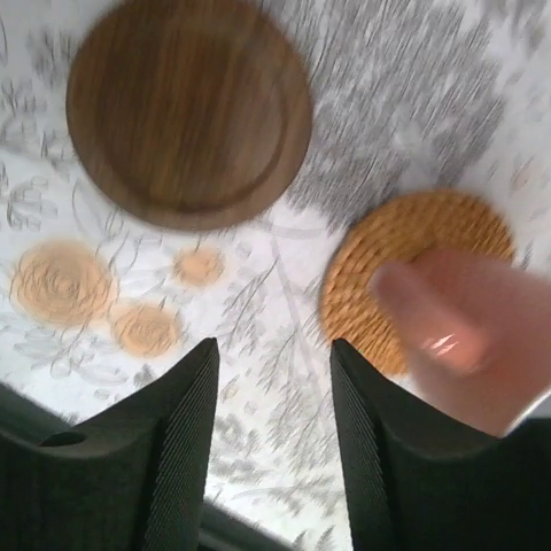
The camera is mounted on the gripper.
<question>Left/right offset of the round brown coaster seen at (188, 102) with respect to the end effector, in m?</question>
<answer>left 0.03</answer>
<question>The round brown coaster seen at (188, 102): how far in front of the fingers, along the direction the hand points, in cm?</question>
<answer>8</answer>
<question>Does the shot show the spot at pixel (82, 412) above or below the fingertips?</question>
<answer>below</answer>
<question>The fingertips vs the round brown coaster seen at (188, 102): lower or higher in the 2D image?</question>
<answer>lower</answer>
